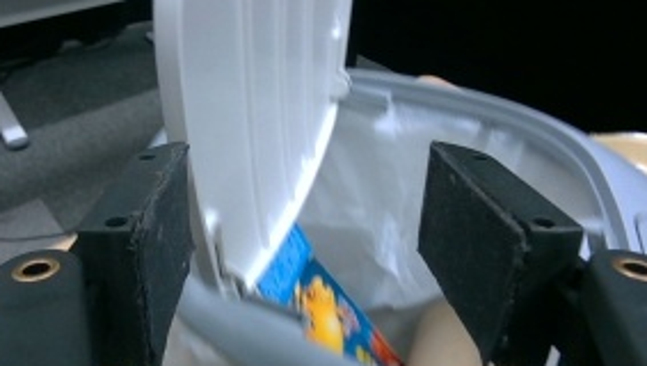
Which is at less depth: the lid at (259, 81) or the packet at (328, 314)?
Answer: The lid.
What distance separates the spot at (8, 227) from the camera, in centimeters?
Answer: 130.1 centimeters.
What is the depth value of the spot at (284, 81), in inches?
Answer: 7.7 inches.
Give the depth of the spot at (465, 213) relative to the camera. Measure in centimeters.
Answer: 9.5 centimeters.
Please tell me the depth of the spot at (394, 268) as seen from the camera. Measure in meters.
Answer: 0.306 meters.
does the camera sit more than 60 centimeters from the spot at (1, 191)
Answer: Yes.
